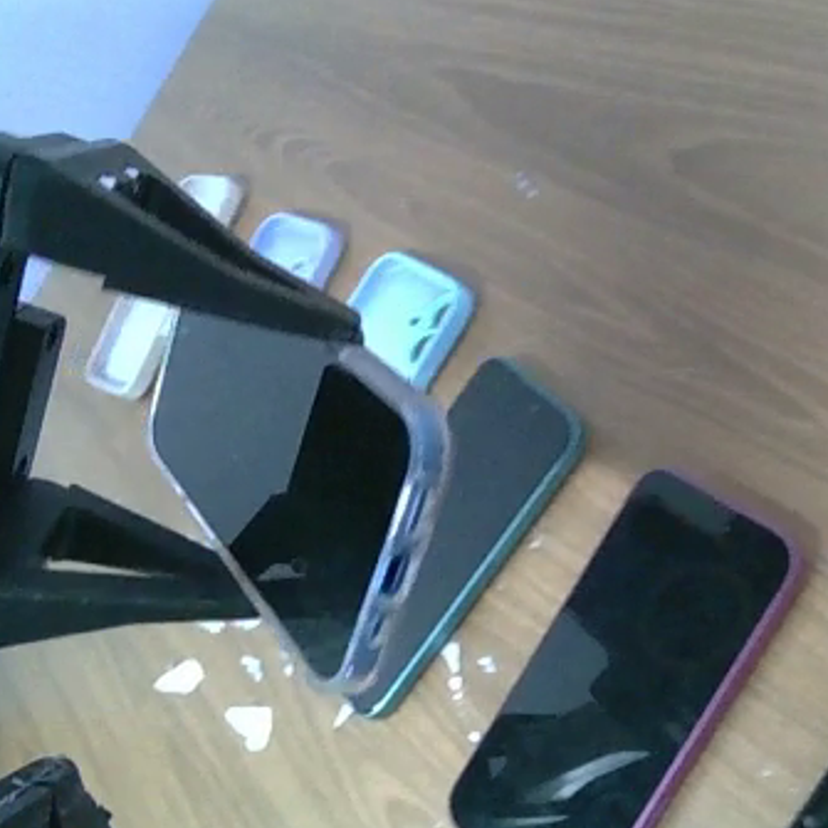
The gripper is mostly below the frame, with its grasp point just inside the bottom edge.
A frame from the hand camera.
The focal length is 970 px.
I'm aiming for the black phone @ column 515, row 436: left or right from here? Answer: From what I can see, left.
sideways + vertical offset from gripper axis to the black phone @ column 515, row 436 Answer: It's 0.7 inches left and 3.2 inches down.
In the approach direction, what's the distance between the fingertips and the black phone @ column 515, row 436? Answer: 10.9 inches more.
